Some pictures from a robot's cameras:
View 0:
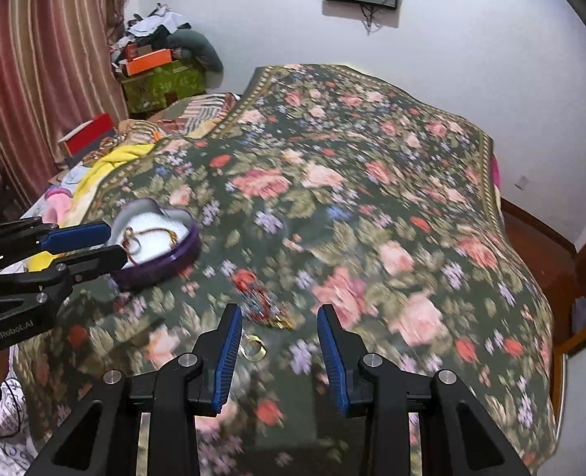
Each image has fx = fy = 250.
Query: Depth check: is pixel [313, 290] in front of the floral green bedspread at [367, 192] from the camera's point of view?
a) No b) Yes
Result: b) Yes
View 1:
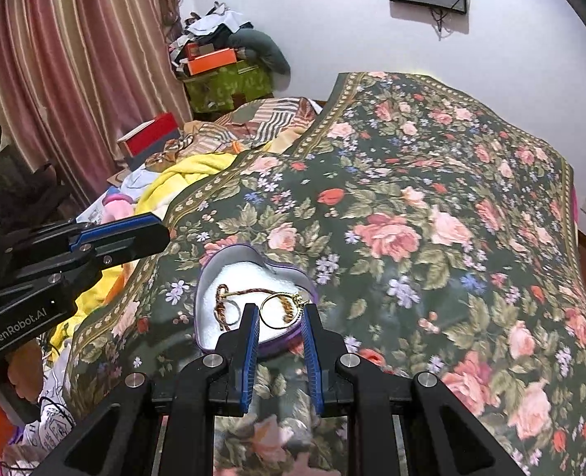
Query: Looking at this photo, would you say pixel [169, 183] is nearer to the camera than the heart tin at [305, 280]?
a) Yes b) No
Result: b) No
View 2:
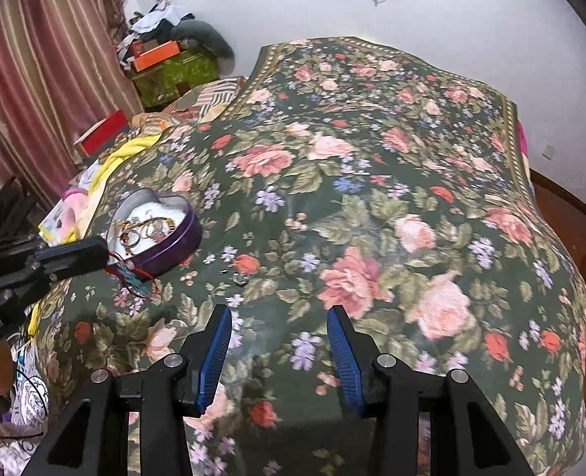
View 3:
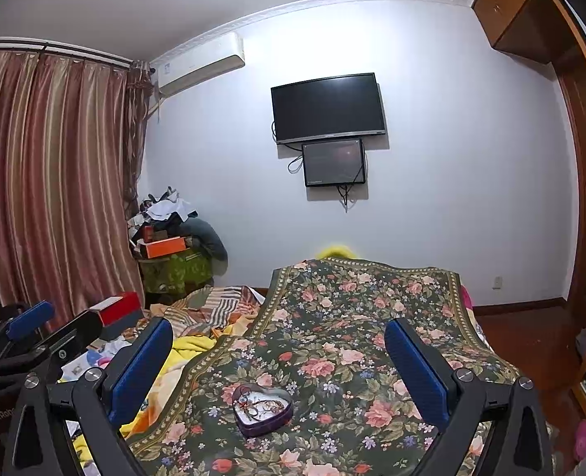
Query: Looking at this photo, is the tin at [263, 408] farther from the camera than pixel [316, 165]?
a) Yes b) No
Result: b) No
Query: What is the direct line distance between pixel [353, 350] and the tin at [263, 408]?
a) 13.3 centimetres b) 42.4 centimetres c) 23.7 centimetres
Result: c) 23.7 centimetres
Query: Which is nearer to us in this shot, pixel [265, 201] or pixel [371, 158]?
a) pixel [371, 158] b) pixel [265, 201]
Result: a) pixel [371, 158]
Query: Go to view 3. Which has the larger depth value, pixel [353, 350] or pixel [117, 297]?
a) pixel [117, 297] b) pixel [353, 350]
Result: a) pixel [117, 297]
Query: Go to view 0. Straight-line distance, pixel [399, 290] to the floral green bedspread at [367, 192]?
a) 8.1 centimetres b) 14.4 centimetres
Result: b) 14.4 centimetres
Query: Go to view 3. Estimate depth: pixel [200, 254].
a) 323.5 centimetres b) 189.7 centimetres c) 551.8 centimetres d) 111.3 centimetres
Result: b) 189.7 centimetres
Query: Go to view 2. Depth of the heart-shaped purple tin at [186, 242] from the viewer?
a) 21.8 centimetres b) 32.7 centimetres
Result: a) 21.8 centimetres
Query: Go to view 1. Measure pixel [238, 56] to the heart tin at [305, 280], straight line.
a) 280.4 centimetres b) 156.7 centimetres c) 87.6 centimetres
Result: b) 156.7 centimetres
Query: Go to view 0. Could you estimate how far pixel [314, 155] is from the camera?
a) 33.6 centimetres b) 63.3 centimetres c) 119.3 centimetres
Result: a) 33.6 centimetres
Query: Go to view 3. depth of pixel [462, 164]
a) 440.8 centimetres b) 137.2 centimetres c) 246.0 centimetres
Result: b) 137.2 centimetres
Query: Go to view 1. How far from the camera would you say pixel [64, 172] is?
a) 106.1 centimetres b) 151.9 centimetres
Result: a) 106.1 centimetres
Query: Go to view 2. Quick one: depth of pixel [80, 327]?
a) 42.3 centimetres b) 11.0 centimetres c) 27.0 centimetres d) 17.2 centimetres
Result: d) 17.2 centimetres
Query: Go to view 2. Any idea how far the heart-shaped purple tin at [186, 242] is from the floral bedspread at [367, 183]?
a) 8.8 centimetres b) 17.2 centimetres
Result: b) 17.2 centimetres
